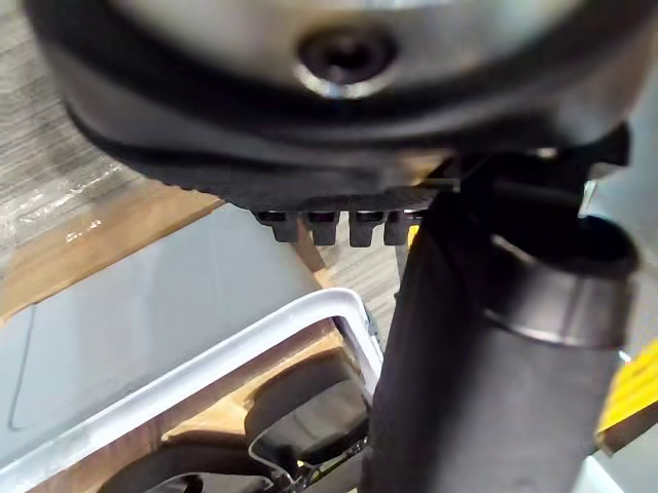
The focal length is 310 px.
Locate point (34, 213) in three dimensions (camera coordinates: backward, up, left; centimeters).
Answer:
(-63.3, 10.7, 64.0)

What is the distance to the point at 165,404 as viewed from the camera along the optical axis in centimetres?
32.3

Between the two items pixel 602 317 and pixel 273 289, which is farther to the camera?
pixel 273 289

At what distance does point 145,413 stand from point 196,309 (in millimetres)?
119

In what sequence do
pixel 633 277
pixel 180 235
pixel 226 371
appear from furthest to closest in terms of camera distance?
pixel 180 235
pixel 226 371
pixel 633 277

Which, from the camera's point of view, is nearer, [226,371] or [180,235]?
[226,371]

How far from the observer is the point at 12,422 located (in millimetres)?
361

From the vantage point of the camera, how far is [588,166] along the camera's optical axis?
0.051m

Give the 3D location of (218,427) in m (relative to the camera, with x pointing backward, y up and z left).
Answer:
(-0.353, -0.187, 0.141)

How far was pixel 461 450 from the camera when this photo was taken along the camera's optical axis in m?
0.053

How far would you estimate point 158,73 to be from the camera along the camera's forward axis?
4.3 cm

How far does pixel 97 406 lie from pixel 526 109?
17.52 inches

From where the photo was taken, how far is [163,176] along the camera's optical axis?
2.39 inches

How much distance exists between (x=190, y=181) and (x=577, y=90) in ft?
0.224

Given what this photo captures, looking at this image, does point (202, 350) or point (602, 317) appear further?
point (202, 350)

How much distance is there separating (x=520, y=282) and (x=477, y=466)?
0.033m

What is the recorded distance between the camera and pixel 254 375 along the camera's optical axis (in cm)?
34.7

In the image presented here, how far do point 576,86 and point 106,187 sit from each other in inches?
32.19

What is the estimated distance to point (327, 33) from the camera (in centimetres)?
4.0

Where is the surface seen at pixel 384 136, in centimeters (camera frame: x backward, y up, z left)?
(-4.9, 2.0, -0.7)

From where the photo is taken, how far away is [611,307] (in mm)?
42

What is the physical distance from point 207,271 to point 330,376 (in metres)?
0.224

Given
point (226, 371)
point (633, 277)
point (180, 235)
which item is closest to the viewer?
point (633, 277)
